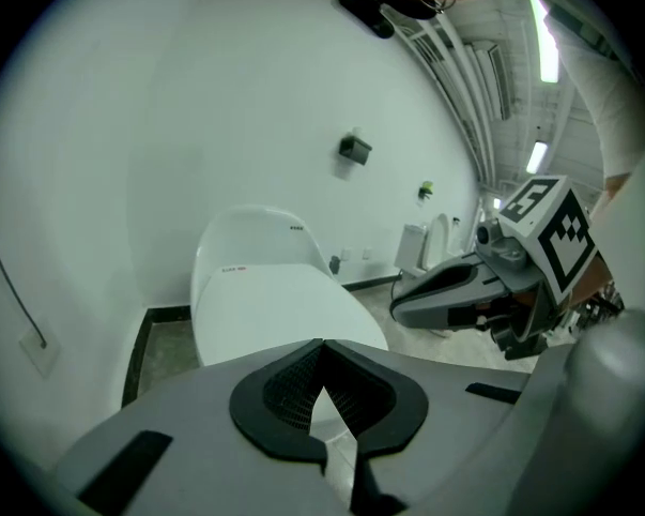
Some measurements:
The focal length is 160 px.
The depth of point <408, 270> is 1115 millimetres.
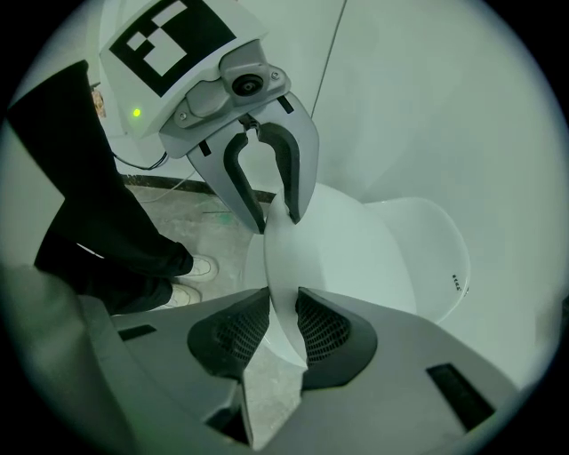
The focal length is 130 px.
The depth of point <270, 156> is 592 millimetres.
